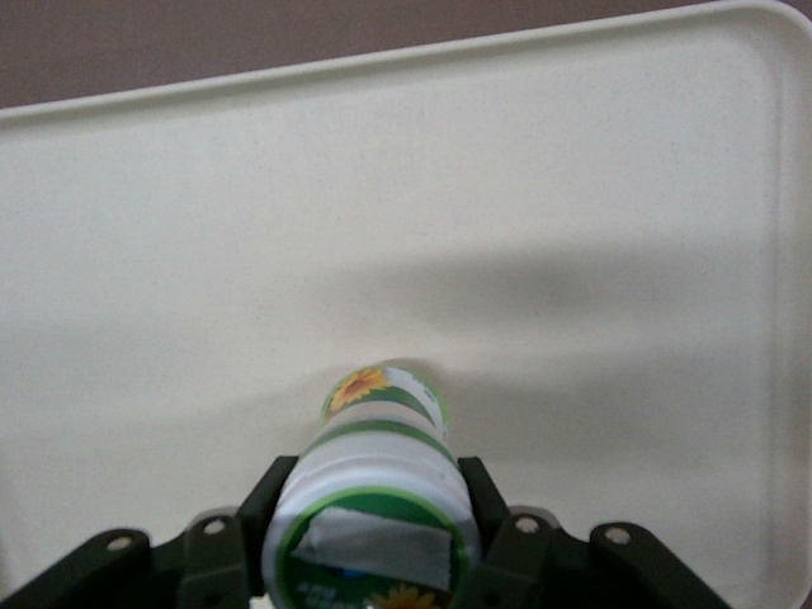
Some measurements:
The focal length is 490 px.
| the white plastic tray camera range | 201 mm |
